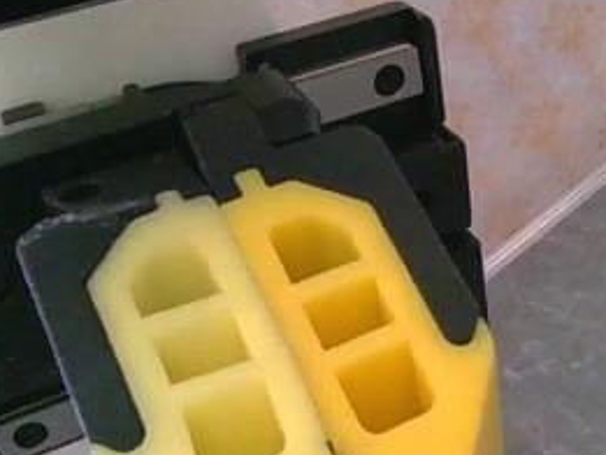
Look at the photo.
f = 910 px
nearer the camera, the spot at (377,330) or the spot at (542,386) ... The spot at (377,330).
nearer the camera, the spot at (89,91) or the spot at (544,5) ... The spot at (89,91).
nearer the camera, the spot at (133,360) or the spot at (488,189) ... The spot at (133,360).
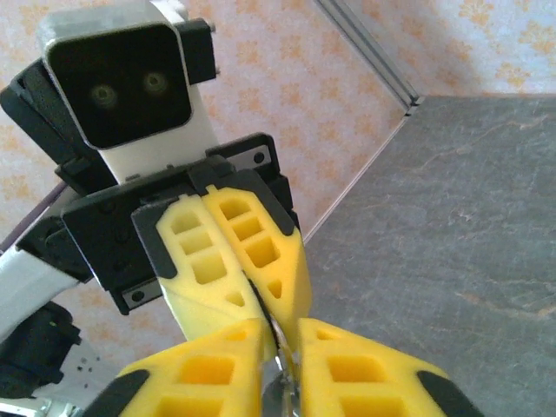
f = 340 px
nearer the camera, the spot at (273,241) or the spot at (498,347) ... The spot at (273,241).
nearer the camera, the spot at (144,174) or the spot at (176,204) ... The spot at (176,204).
nearer the camera, the spot at (219,122) or the spot at (425,25) ... The spot at (425,25).
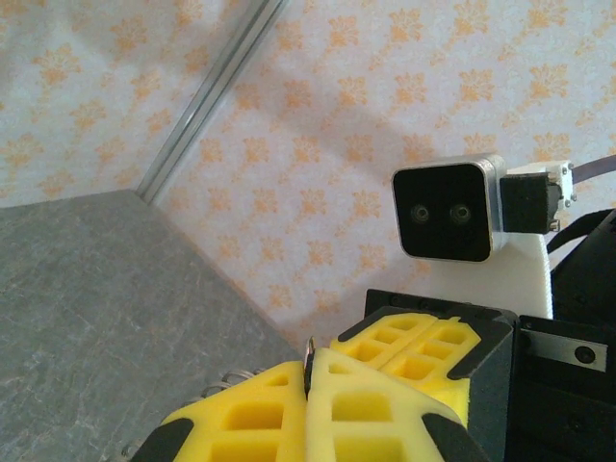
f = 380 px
nearer the camera, the spot at (480,182) or the spot at (354,147) ... The spot at (480,182).
nearer the camera, the spot at (348,403) or the spot at (118,142) ... The spot at (348,403).
nearer the camera, the spot at (381,46) or the spot at (270,325) ... The spot at (381,46).
